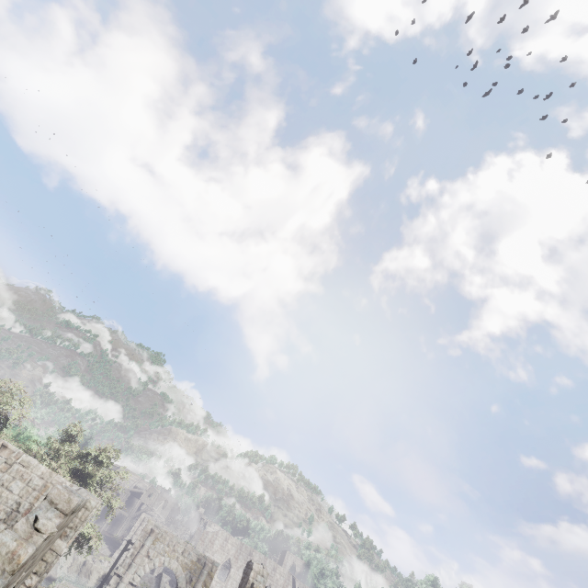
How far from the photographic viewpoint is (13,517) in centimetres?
1393

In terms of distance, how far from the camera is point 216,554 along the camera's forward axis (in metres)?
50.9

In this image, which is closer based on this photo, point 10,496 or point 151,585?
point 10,496

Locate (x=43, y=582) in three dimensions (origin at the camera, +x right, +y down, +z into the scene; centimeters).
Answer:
(-2464, 2844, 2894)

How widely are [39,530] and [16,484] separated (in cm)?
1133

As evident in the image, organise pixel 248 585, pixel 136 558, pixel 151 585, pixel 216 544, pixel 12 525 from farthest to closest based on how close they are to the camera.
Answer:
pixel 216 544, pixel 151 585, pixel 136 558, pixel 248 585, pixel 12 525

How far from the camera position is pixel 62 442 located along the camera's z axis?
22.0 metres

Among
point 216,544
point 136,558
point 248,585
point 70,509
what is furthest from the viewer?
point 216,544

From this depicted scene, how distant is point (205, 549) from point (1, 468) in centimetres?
5084

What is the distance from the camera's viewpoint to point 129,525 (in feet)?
195

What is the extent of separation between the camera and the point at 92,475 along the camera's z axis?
20.8 m

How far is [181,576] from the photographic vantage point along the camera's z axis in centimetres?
2541

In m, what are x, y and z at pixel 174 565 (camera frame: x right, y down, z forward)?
(-10.46, 23.68, 25.64)

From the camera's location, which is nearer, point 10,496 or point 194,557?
point 10,496

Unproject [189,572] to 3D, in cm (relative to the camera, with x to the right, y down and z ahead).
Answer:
(-915, 2447, 2580)

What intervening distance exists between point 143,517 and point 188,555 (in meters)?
31.3

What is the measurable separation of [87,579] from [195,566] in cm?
2597

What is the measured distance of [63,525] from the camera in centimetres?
945

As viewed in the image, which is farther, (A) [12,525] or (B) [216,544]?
(B) [216,544]

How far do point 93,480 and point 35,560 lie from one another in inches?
572

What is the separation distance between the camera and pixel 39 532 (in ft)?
23.1

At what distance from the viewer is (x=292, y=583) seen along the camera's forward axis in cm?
5566

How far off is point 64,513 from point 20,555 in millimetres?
1982
